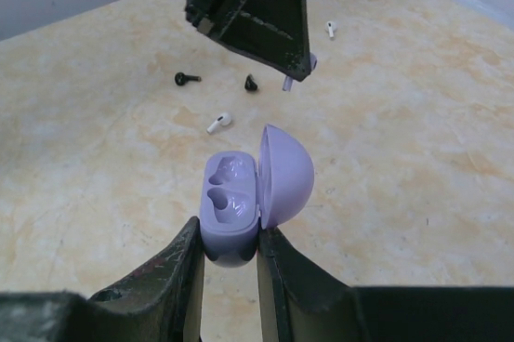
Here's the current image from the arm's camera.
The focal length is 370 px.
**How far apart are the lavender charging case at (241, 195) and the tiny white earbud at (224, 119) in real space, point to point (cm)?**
Around 29.2 cm.

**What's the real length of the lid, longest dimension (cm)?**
I'd say 3.1 cm.

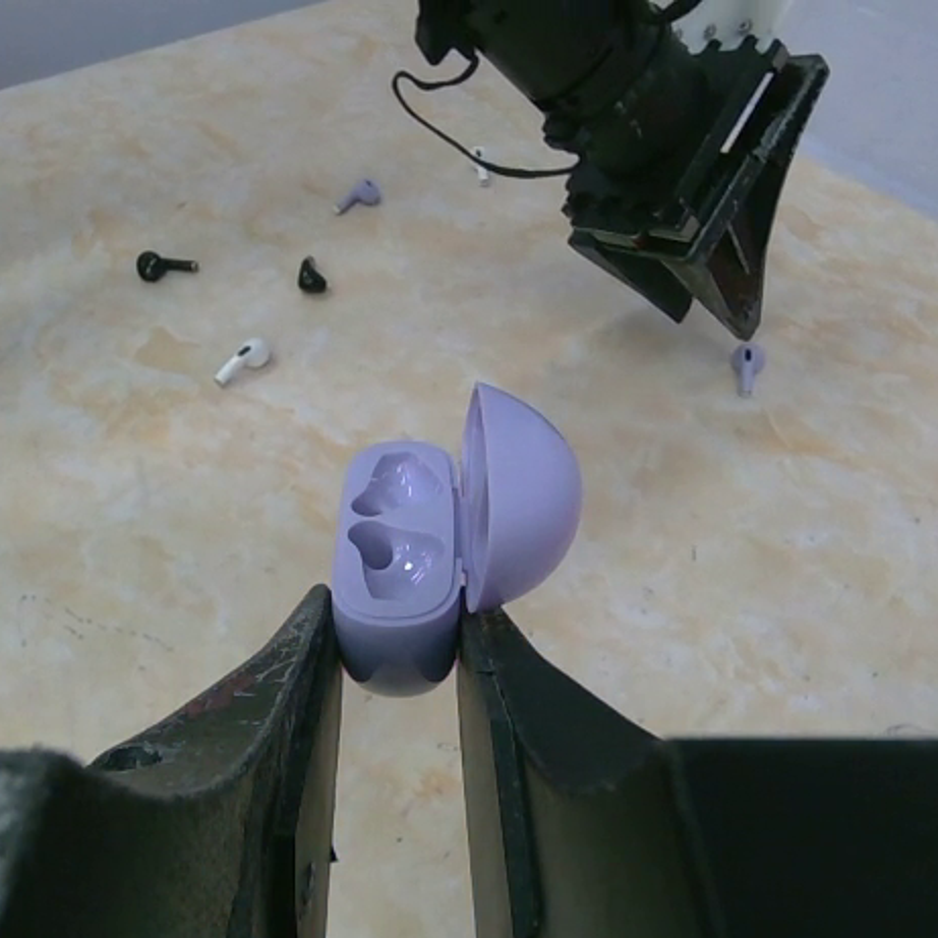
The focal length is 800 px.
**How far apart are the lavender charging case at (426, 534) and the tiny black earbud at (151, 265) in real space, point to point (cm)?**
Around 37.2 cm.

